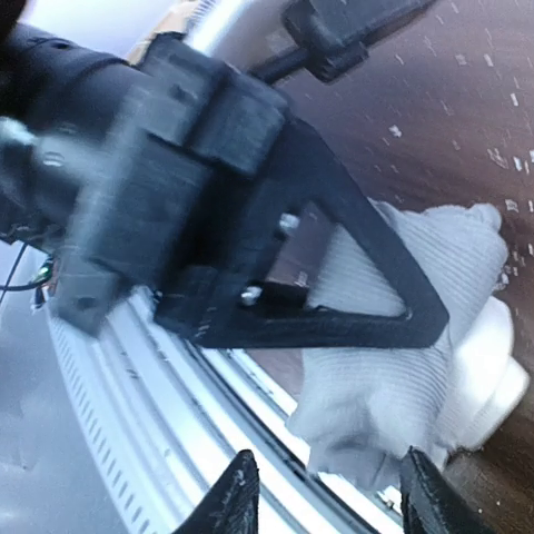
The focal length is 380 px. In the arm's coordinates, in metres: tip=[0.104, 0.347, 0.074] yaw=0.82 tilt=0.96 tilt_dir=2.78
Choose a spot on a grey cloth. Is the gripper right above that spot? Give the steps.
Grey cloth: pixel (371, 403)
Going straight down, the gripper lands at: (383, 458)
Error right in the picture ≈ 0.004 m
Error up in the picture ≈ 0.020 m
Picture right, in the arm's axes = (cos(yaw), sin(yaw)) = (cos(0.82), sin(0.82)) = (0.682, 0.731)
Picture up, in the arm's axes = (-sin(yaw), cos(yaw)) = (-0.731, 0.682)
Move = error right · picture right + error up · picture up = 0.004 · (0.682, 0.731) + 0.020 · (-0.731, 0.682) = (-0.012, 0.017) m
New position = tip + move = (0.104, 0.347) + (-0.012, 0.017) = (0.092, 0.364) m
Distance to move = √((-0.012)² + 0.017²) = 0.021 m
Lined up (within 0.02 m)? 0.021 ≥ 0.02, so no
